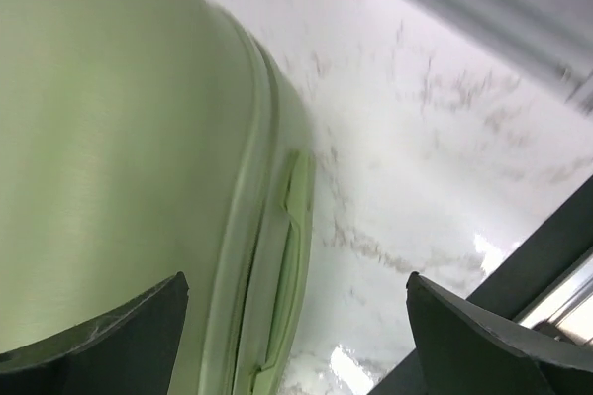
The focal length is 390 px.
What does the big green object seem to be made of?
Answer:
It seems to be made of smooth leather or a leather-like material.
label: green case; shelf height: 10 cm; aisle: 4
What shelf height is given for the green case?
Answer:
10 cm
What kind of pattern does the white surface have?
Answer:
Marbled
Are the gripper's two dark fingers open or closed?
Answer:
Open
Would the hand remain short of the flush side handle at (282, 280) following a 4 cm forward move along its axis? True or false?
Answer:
True
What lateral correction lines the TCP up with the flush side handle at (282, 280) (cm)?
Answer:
Compared with the fingertips, the flush side handle at (282, 280) sits off to the side by 1.2 cm to the left.
